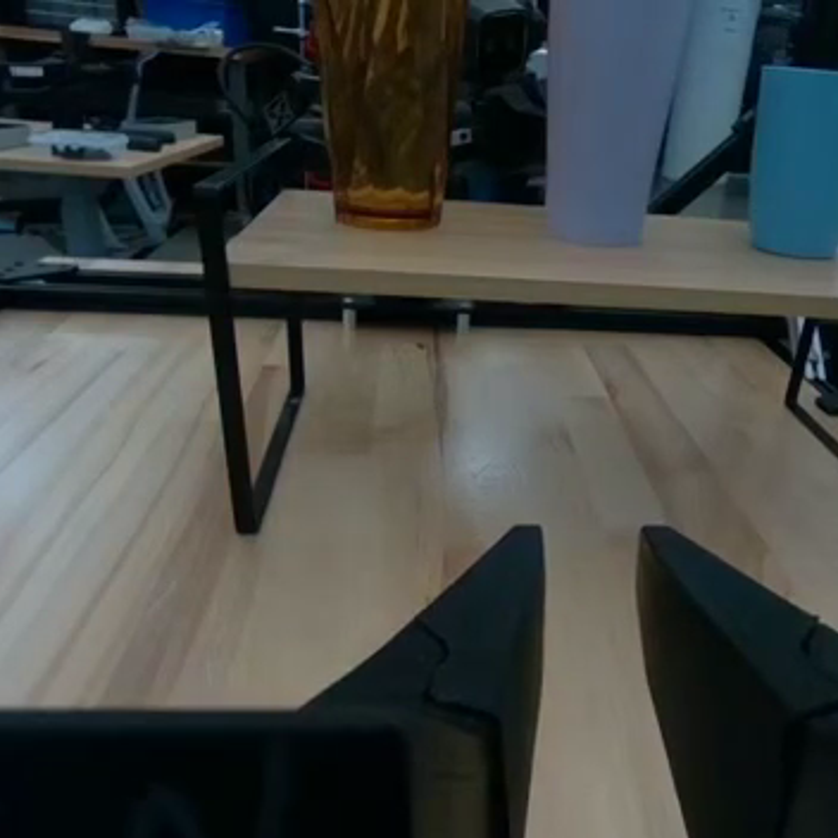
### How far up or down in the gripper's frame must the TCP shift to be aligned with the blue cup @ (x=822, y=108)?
82 millimetres up.

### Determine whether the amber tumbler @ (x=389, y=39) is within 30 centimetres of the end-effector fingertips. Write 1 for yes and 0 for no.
0

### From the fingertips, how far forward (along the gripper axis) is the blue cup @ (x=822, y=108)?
Roughly 377 millimetres.

